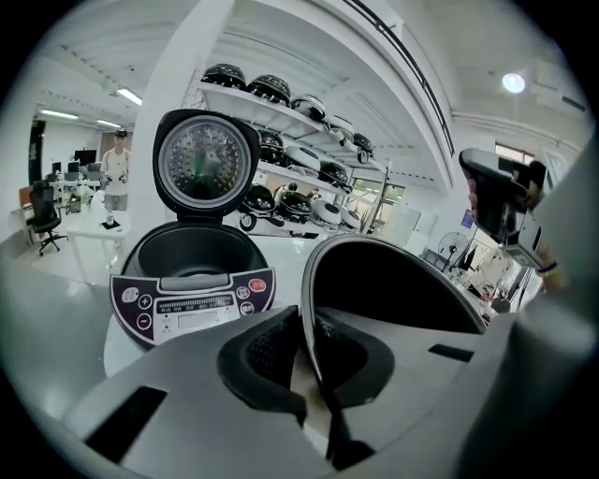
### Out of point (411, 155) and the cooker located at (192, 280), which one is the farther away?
point (411, 155)

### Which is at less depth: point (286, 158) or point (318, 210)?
point (286, 158)

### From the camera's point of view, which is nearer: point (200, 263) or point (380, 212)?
point (200, 263)

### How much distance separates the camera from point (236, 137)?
29.2 centimetres

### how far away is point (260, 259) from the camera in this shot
29.7 centimetres

